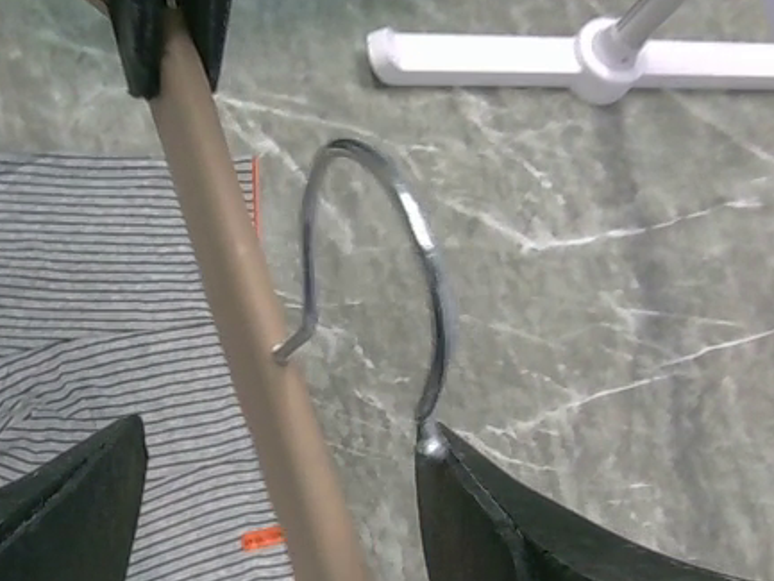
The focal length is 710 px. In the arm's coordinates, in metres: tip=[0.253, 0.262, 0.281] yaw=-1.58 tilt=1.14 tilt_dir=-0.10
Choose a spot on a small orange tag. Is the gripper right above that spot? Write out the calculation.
Small orange tag: pixel (261, 538)
Where the gripper would land: (267, 443)
Error right in the image ≈ 0.031 m
Error up in the image ≈ -0.024 m
Image right, in the arm's axes = (cos(yaw), sin(yaw)) = (cos(-1.58), sin(-1.58)) = (-0.009, -1.000)
Image up, in the arm's axes = (-sin(yaw), cos(yaw)) = (1.000, -0.009)
Move = error right × image right + error up × image up = 0.031 × (-0.009, -1.000) + (-0.024) × (1.000, -0.009) = (-0.024, -0.031) m
Target = tip + move = (0.253, 0.262) + (-0.024, -0.031) = (0.229, 0.231) m
Distance to move = √((-0.024)² + (-0.031)²) = 0.039 m
Lined up (within 0.02 m)? 0.039 ≥ 0.02, so no
